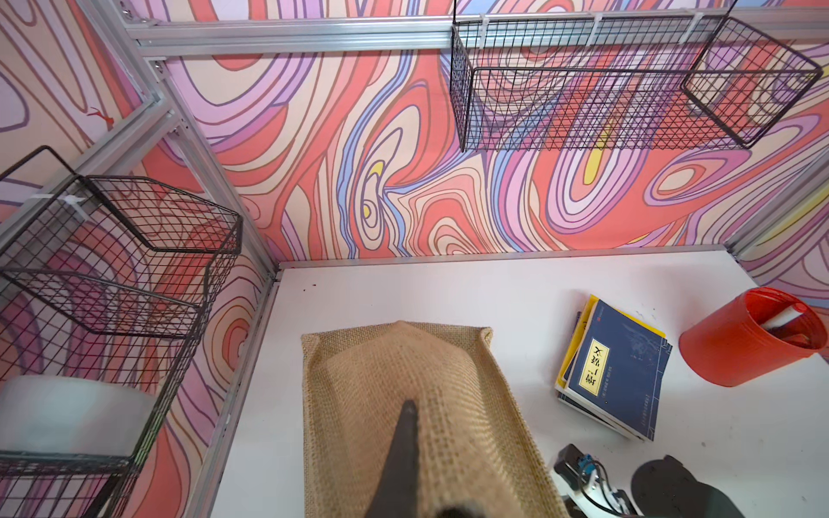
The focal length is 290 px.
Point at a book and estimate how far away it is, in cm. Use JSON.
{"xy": [609, 380], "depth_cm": 49.1}
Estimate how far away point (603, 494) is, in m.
0.34
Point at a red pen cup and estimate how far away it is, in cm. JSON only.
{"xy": [729, 349], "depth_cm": 49.1}
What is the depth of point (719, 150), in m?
0.57
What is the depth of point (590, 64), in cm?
46.4
